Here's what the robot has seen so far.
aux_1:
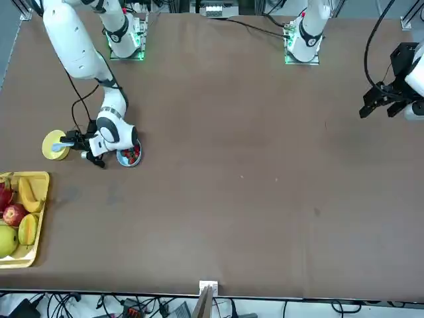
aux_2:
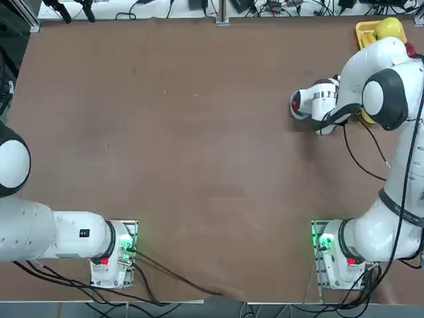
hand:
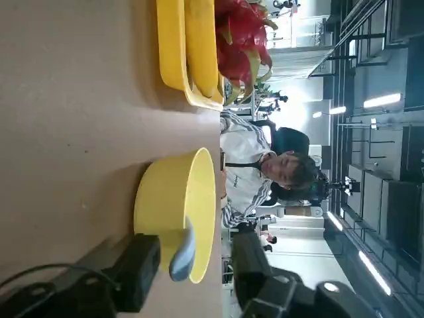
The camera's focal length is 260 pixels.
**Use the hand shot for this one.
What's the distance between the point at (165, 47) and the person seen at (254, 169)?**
1126 millimetres.

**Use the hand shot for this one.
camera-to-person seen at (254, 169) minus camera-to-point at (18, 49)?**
1222 millimetres.

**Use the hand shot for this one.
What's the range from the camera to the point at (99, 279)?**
98 millimetres.

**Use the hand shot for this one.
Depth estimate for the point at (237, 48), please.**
345 millimetres.

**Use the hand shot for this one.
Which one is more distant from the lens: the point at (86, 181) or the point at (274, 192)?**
The point at (274, 192).

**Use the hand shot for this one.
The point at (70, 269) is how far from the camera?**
135 millimetres.

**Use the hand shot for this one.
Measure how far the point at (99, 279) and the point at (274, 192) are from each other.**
1424 millimetres.

